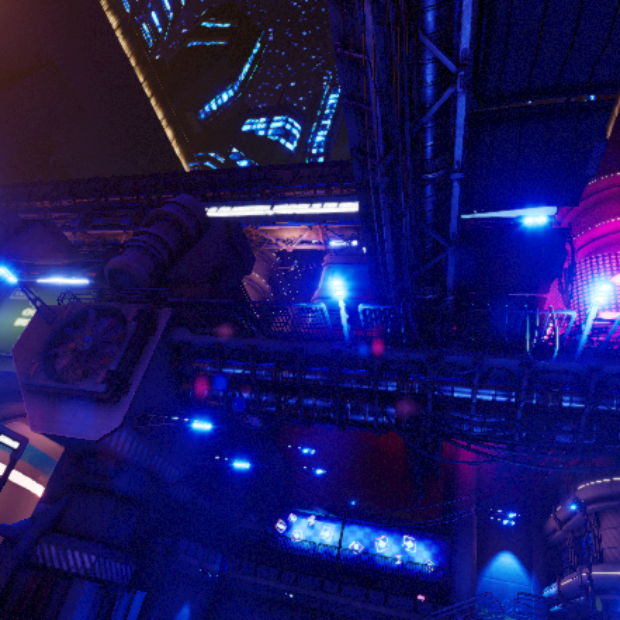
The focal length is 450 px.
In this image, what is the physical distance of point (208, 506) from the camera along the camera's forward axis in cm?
2580

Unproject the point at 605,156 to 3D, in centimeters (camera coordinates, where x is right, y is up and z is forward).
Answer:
(2337, 1178, 3791)

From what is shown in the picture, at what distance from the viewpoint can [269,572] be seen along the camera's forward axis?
2407cm

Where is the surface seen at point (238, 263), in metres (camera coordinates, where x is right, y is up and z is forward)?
(-5.56, 3.31, 35.29)

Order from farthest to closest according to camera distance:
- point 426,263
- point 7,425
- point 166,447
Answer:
point 7,425
point 166,447
point 426,263

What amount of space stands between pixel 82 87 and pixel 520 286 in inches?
3324

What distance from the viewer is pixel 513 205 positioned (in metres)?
18.7

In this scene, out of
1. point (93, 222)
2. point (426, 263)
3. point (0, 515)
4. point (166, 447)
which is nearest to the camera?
point (426, 263)

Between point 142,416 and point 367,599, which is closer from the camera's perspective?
point 142,416

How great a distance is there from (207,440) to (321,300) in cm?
2436

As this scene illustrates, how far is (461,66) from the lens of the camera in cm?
1023

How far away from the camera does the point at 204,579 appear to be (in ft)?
74.7

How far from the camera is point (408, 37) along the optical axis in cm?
839

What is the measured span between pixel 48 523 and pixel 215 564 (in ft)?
32.3

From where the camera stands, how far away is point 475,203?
61.9 feet

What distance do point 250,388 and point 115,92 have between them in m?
83.9

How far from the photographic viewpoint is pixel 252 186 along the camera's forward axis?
55531 millimetres

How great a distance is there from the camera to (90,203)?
58886 millimetres

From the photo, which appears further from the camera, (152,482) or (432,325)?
(152,482)

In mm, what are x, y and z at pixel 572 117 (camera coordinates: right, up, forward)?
(8543, 6112, 15710)

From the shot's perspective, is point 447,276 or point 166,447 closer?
point 447,276

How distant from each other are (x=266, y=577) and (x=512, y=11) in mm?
26863

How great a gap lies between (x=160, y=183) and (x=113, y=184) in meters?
6.40
